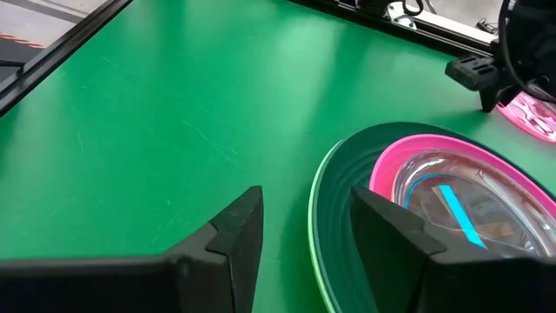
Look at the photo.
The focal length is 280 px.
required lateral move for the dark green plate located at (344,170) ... Right
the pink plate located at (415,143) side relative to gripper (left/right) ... Right
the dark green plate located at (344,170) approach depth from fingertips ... 11.5 cm
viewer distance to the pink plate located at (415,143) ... 24.7 cm
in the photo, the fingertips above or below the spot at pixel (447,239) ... Above
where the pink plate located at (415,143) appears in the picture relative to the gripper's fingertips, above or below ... Above
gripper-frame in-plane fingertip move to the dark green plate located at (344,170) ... Right 4.3 cm, then down 3.5 cm
